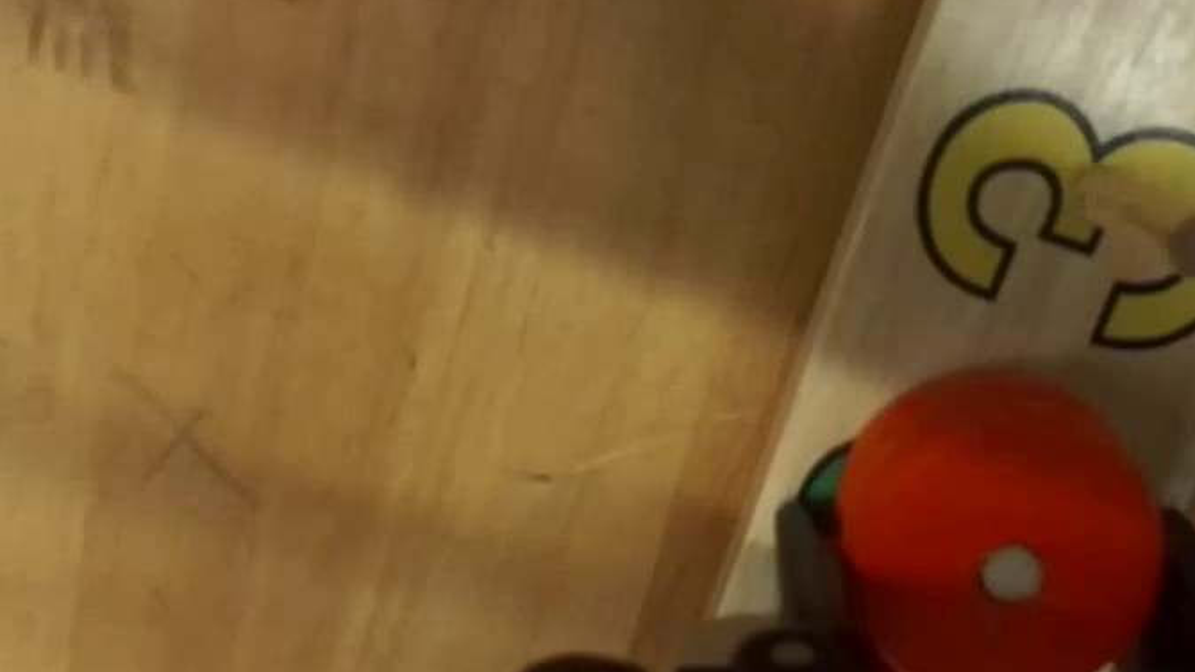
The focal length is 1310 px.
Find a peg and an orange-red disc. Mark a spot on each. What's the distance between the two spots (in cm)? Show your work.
Peg: pixel (1011, 572), depth ≈ 14.7 cm
Orange-red disc: pixel (965, 485), depth ≈ 14.5 cm
Offset in the image plane ≈ 1.1 cm
Depth offset = 14.7 - 14.5 = 0.2 cm
Distance = sqrt(offset in the image plane^2 + depth offset^2) = sqrt(1.1^2 + 0.2^2) = 1.1 cm
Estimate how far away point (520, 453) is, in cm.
17.7
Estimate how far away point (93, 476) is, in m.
0.18
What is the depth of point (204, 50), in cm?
15.8
